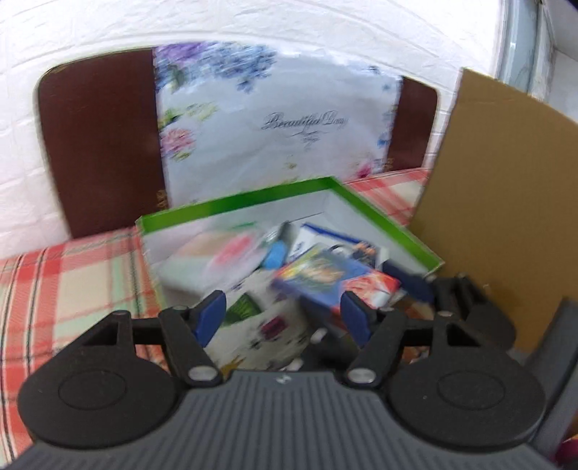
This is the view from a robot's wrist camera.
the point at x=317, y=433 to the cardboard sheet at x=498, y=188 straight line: 10.2 inches.
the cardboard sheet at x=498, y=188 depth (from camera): 7.5 inches.
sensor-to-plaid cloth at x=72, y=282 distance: 10.1 inches.
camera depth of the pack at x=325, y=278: 8.5 inches.
